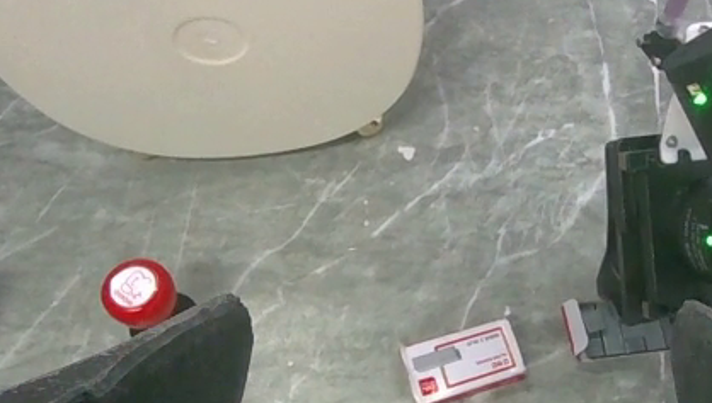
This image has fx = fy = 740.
(1) Which is closest to the camera between the surface at (527, 4) and the surface at (353, 16)?
Solution: The surface at (353, 16)
(2) Report the depth value at the surface at (404, 291).
Solution: ~473 mm
(3) For the surface at (643, 75) and the surface at (639, 391), how much farther from the camera is the first?
Solution: ~116 mm
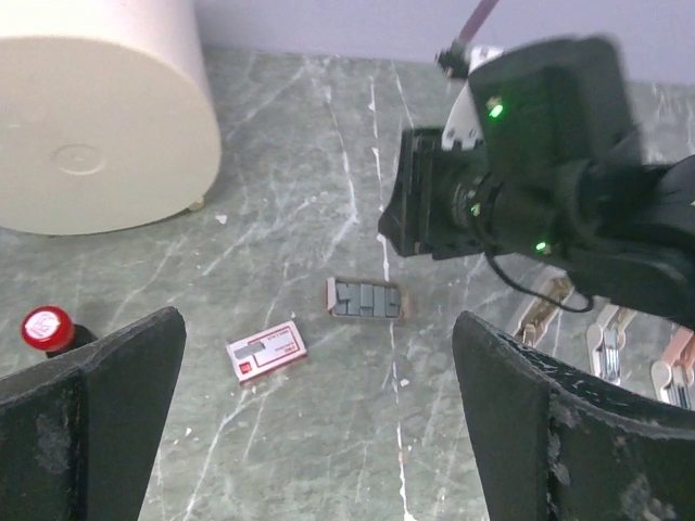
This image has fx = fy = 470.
(4) Which is closest to the camera between the surface at (78, 230) and the surface at (539, 144)?
Solution: The surface at (539, 144)
(5) Report the depth value at the surface at (28, 280).
Solution: ~454 mm
(6) For the surface at (363, 194) and the surface at (162, 458), how much farther from the camera is the first?
Solution: ~153 mm
